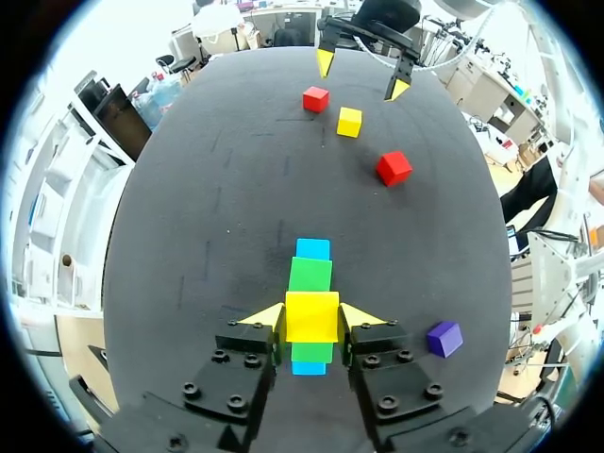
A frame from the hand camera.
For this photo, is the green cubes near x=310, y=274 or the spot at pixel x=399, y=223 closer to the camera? Pretty sure it's the green cubes near x=310, y=274.
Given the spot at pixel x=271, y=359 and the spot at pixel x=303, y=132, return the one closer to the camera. the spot at pixel x=271, y=359
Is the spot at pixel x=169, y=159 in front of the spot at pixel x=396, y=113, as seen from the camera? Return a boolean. True
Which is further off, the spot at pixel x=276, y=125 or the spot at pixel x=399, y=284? It would be the spot at pixel x=276, y=125.
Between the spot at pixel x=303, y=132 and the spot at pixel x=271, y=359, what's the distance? Best guess: 28 cm.
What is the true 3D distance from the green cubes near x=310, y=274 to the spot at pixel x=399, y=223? I'd say 14 cm.
